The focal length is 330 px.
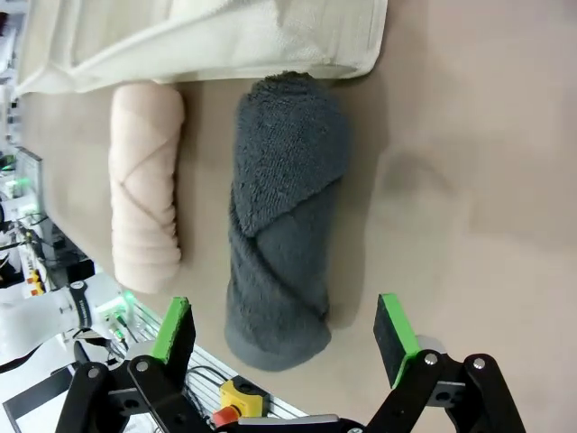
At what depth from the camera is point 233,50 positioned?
0.172 m

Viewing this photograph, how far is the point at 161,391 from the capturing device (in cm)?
7.9

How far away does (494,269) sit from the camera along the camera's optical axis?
184 mm

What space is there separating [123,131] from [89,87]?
0.261 meters

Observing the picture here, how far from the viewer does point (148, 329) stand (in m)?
0.758

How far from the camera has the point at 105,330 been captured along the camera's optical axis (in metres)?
0.760

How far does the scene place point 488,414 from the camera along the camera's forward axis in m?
0.069

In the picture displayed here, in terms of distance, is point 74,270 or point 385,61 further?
point 74,270

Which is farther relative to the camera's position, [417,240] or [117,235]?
[117,235]

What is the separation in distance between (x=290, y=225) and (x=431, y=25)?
0.536 ft

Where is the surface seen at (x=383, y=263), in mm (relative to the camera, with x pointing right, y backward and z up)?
(69, -231, -30)

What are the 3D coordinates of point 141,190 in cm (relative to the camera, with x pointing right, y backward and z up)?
(-14.3, -29.3, 3.1)

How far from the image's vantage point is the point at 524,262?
172 millimetres

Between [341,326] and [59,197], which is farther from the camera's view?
[59,197]

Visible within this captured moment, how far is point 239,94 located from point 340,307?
20.5 cm

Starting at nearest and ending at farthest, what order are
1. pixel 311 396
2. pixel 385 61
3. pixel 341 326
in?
pixel 385 61
pixel 341 326
pixel 311 396

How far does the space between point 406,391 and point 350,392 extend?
0.703ft

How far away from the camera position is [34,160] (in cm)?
137.5

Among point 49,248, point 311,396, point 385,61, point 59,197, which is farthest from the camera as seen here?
point 49,248

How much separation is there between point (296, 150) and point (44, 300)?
0.775 m

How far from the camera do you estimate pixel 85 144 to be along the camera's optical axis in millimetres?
494

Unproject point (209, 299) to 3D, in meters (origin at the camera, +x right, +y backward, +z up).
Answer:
(-0.089, -0.352, -0.086)

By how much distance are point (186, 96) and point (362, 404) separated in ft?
1.151
